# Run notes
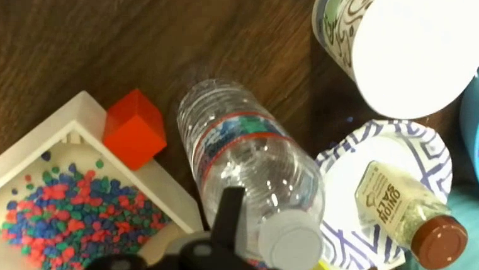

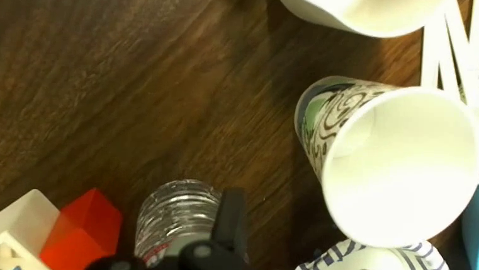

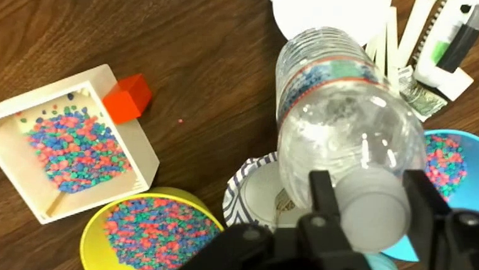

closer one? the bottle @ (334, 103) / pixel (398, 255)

the bottle @ (334, 103)

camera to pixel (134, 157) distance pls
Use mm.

512 millimetres

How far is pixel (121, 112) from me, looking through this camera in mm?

484 millimetres

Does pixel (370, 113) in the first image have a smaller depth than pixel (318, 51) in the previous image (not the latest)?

no

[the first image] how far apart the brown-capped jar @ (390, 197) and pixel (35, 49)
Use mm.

294 millimetres

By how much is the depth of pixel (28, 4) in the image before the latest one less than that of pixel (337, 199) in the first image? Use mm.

141 millimetres

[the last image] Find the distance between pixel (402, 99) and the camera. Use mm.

520 millimetres

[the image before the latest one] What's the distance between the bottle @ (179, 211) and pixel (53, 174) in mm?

98 millimetres

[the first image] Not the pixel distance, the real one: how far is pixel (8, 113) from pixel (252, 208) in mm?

225 millimetres

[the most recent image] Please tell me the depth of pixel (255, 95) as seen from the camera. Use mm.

538 millimetres

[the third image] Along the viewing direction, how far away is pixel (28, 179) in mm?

541 millimetres

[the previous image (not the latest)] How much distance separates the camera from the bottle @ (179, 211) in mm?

281 millimetres

